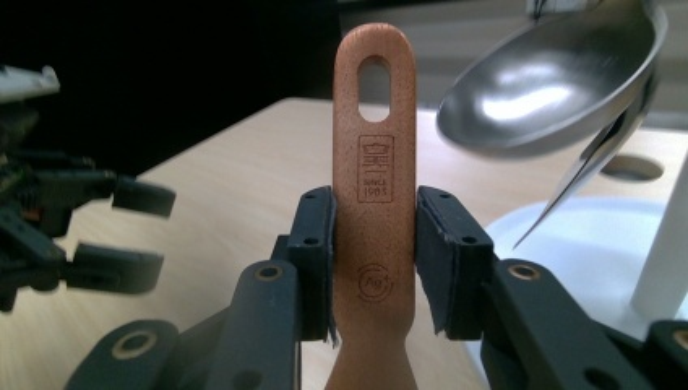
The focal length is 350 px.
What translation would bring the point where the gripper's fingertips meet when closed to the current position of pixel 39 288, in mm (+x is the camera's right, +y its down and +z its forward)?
(-147, 36, 47)

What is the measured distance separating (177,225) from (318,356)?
0.789 ft

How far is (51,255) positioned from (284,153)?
1.101ft

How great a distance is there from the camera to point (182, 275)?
0.308 m

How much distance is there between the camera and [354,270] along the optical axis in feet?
0.306

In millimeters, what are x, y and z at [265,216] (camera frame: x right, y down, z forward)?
(-79, 24, 361)

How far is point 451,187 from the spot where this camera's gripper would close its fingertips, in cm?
24.7

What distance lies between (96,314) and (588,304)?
355 millimetres

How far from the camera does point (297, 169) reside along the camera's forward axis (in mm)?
435

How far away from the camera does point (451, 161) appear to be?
0.380 metres

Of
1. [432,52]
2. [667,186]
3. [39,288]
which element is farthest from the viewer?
[432,52]

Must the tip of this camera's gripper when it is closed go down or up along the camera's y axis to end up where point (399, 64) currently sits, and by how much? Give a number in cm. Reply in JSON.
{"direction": "up", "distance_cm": 4.3}

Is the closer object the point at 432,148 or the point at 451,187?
the point at 451,187

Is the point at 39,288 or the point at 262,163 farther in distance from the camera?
the point at 262,163

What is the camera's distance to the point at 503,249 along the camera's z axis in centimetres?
24.6

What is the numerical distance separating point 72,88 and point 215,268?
110.2 cm

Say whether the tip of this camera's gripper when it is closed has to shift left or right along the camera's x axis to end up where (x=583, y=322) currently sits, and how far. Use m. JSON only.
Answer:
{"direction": "right", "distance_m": 0.027}

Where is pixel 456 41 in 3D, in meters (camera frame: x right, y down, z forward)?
(0.467, -0.623, 1.439)

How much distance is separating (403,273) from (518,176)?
11.44 inches

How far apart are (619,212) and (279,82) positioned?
1447 millimetres

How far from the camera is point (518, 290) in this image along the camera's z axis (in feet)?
0.197

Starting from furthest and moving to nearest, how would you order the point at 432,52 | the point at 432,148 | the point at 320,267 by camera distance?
the point at 432,52, the point at 432,148, the point at 320,267

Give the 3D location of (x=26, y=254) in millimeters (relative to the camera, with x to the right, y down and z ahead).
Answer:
(-142, 27, 157)

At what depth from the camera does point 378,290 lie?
92 mm

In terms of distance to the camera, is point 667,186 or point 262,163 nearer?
point 667,186

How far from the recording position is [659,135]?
0.348m

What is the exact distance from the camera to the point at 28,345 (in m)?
0.273
